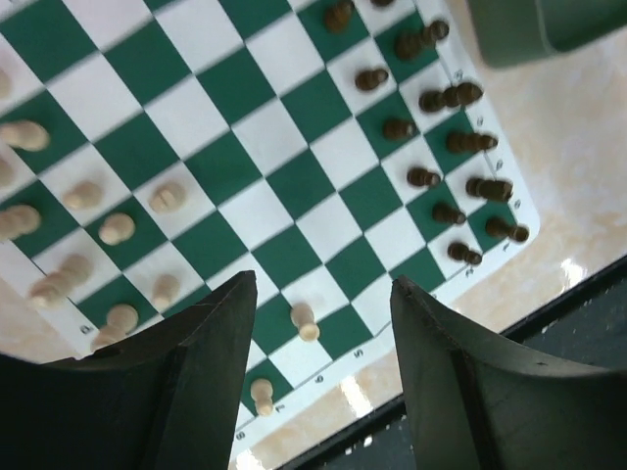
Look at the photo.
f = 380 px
Seen through the front of a slide of this image, which side holds the green tray @ (519,31), left or right?
Right
Someone directly behind the camera, looking where it looks, wants to face the green tray @ (519,31). Should they turn left or right?
Right
